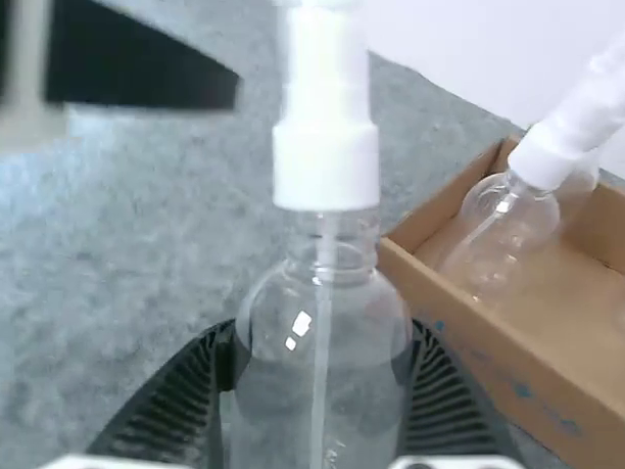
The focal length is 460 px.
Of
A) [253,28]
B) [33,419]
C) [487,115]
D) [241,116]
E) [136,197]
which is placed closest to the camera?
[33,419]

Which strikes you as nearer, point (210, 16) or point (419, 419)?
point (419, 419)

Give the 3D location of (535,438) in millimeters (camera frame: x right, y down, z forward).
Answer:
(107, 98, 219)

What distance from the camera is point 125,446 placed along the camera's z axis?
0.078 m

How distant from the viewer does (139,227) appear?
0.299 m

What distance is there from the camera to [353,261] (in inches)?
4.71

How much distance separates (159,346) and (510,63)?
0.383 m

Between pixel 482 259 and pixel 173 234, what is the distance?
0.616 feet

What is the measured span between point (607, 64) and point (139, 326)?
10.72 inches

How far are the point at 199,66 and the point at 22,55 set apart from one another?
0.051 meters

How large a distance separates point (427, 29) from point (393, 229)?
30.7cm

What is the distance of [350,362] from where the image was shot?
114 millimetres

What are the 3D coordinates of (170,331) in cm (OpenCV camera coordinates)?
(-7.5, 5.1, 24.6)

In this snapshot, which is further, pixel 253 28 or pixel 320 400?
pixel 253 28

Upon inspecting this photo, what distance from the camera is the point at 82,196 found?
315 mm

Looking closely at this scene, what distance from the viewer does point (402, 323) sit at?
12.0 centimetres

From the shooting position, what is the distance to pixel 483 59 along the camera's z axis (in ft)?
1.430

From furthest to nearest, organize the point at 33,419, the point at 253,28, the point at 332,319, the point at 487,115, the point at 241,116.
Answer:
the point at 253,28 > the point at 487,115 > the point at 241,116 > the point at 33,419 > the point at 332,319

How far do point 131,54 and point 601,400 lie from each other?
0.201m

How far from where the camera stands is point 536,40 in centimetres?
39.5

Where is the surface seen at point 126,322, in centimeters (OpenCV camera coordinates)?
(-9.9, 4.7, 24.8)

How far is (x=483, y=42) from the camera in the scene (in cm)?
42.9

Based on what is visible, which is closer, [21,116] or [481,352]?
[21,116]
